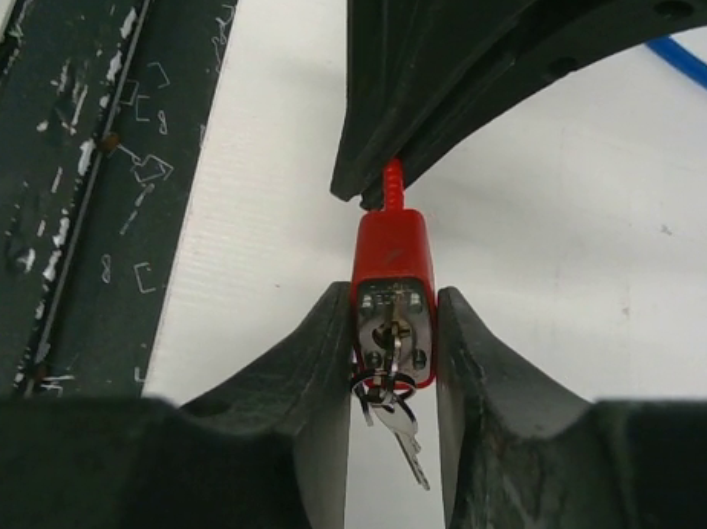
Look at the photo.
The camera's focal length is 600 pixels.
[request] Measure how far the small silver key seen at (398, 418) is from the gripper's fingertips. Roughly is fine.
[reply] 3 centimeters
